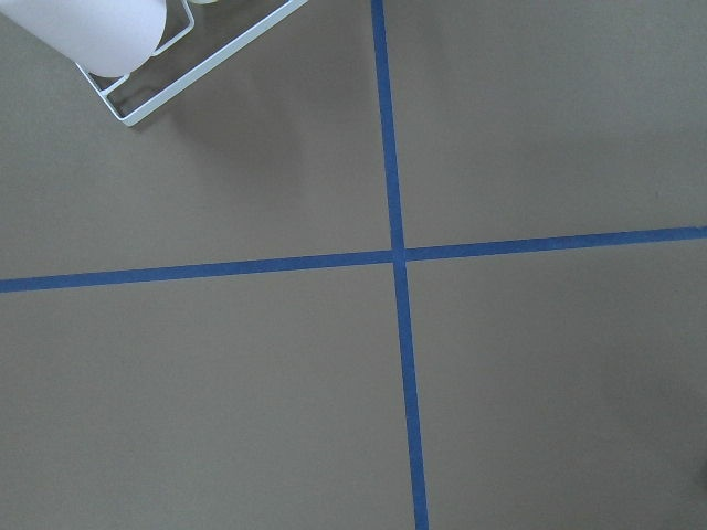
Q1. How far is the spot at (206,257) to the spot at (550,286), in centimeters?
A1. 26.9 centimeters.

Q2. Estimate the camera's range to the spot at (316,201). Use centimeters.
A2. 40.3 centimeters.

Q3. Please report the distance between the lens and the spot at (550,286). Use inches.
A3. 15.7 inches.

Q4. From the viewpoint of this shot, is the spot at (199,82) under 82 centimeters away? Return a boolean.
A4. True

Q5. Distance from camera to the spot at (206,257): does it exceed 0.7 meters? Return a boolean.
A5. False

